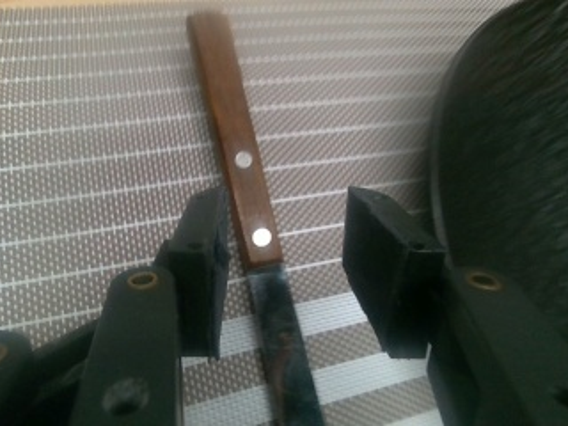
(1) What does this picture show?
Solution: A knife with a wooden handle lies on a striped woven mat between two dark gripper fingers, with a dark rounded object at the right.
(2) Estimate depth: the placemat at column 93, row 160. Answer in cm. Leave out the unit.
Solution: 13
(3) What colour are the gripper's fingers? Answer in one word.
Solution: Black
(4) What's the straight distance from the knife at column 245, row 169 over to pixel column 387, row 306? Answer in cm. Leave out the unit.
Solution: 7
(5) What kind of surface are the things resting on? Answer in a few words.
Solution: A striped woven mat
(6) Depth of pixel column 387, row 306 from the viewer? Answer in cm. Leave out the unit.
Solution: 8
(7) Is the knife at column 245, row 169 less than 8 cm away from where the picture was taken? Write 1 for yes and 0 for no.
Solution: 0
